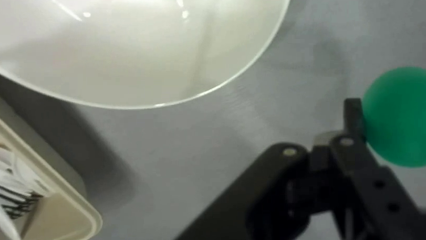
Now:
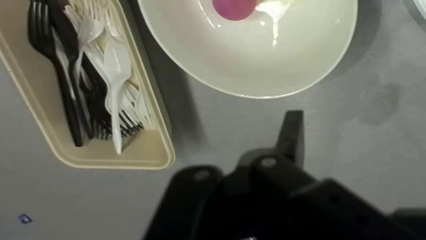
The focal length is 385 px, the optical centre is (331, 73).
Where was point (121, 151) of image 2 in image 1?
[20, 239]
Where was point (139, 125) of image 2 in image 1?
[35, 194]
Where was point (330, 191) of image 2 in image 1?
on the gripper
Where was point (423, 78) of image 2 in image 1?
[383, 8]
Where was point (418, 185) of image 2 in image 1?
hidden
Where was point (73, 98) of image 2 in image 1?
out of view
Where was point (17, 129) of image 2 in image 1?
out of view
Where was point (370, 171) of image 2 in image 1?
hidden
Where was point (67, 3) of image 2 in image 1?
out of view
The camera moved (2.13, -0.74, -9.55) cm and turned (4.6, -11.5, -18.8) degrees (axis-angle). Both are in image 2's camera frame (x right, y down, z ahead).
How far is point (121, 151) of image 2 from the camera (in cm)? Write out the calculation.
Match in image 1: (20, 239)
Lens distortion: small
With the camera's turn undone = (20, 239) rotated by (-4.6, 11.5, 18.8) degrees = (89, 164)
Disparity in x = 89 − 121 = -32 px
Pixels from centre = 89 − 331 = -242 px
Depth = (focal length × move right − pixels from centre × move ahead) / disparity = (385 × 2.13 − (-242) × (-9.55)) / (-32) = (820.05 − 2311.1) / (-32) = -1491.05 / (-32) = 46.6 cm
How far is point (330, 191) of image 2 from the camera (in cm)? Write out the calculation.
Match in image 1: it moves with the camera, so can't triangulate
Depth ≈ 9.5 cm
